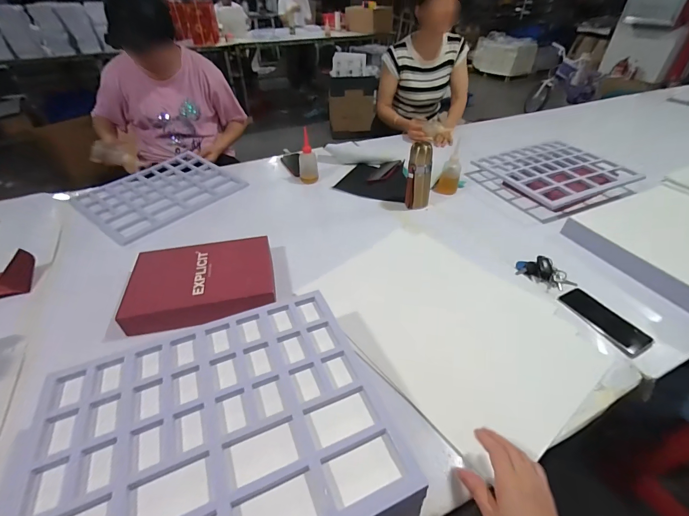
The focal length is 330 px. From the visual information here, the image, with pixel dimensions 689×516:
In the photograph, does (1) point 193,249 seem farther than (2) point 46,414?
Yes

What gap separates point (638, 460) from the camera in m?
1.007

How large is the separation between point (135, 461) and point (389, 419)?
1.044 feet

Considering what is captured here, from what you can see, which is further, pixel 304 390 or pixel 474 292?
pixel 474 292

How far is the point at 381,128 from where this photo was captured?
5.841 ft

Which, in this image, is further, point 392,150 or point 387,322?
point 392,150

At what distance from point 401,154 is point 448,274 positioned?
0.712m

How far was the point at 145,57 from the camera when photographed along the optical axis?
115.5cm

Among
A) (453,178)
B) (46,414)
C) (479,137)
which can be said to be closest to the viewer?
(46,414)

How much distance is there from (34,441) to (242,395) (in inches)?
10.19

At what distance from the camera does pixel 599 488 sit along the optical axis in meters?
1.032

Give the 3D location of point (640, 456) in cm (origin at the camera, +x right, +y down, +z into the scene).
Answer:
(89.7, 60.2, 100.0)

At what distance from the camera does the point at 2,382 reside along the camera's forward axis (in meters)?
0.596

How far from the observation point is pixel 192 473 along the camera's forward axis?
0.387m

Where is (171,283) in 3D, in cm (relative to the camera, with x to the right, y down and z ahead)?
(-37.2, 5.5, 70.9)

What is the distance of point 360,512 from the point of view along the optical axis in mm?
356

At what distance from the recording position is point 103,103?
1321mm

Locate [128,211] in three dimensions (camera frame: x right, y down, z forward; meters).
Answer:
(-0.673, -0.146, 1.030)

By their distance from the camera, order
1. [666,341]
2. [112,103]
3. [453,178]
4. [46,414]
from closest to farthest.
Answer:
[46,414]
[666,341]
[453,178]
[112,103]

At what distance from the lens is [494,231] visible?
945mm

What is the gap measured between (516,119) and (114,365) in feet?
7.353

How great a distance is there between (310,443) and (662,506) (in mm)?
1205

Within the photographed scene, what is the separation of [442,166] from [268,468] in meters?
1.006
